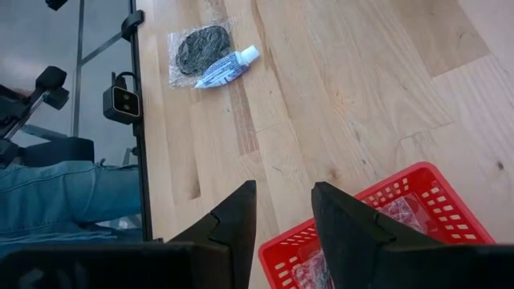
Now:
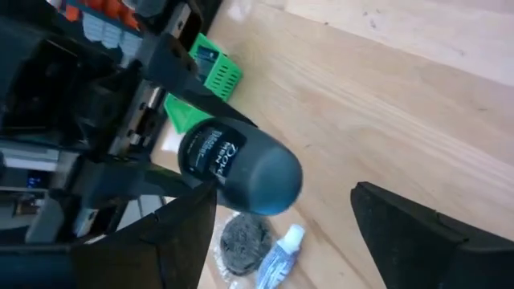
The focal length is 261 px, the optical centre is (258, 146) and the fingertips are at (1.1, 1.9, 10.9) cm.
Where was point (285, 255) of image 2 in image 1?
[236, 64]
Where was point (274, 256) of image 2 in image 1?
[226, 61]
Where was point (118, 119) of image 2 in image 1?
out of view
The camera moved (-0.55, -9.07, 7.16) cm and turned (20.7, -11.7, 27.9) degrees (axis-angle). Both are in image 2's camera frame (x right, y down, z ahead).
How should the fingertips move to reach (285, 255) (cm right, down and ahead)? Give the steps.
Match in image 1: (236, 64)
Lens distortion: small
With the camera's turn undone = (236, 64) rotated by (-20.7, 11.7, -27.9) degrees = (276, 164)
Disparity in y = 164 - 255 = -91 px
Pixels from centre = 164 - 146 = 18 px
Depth = (focal length * move down - pixels from centre * move ahead) / disparity = (261 * (-9.07) - 18 * 7.16) / (-91) = (-2367.27 - 128.88) / (-91) = -2496.15 / (-91) = 27.4 cm
Right of the camera = (x - centre x) * depth / focal length = (285 - 258) * 27.4 / 261 = 2.8 cm
Down from the camera = (y - centre y) * depth / focal length = (255 - 146) * 27.4 / 261 = 11.4 cm
From the fingertips = (right, down, depth) - fingertips = (2.8, 11.4, 27.4) - (1.1, 1.9, 10.9) = (1.7, 9.5, 16.5) cm
Between the fingers? no
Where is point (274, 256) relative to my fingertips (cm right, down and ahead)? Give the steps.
Match in image 1: (226, 61)
Lens distortion: small
With the camera's turn undone = (226, 61) rotated by (-20.7, 11.7, -27.9) degrees = (266, 166)
Disparity in y = 166 - 256 = -90 px
Pixels from centre = 166 - 146 = 20 px
Depth = (focal length * move down - pixels from centre * move ahead) / disparity = (261 * (-9.07) - 20 * 7.16) / (-90) = (-2367.27 - 143.2) / (-90) = -2510.47 / (-90) = 27.9 cm
Right of the camera = (x - centre x) * depth / focal length = (274 - 258) * 27.9 / 261 = 1.7 cm
Down from the camera = (y - centre y) * depth / focal length = (256 - 146) * 27.9 / 261 = 11.8 cm
From the fingertips = (right, down, depth) - fingertips = (1.7, 11.8, 27.9) - (1.1, 1.9, 10.9) = (0.6, 9.9, 17.0) cm
Between the fingers? no
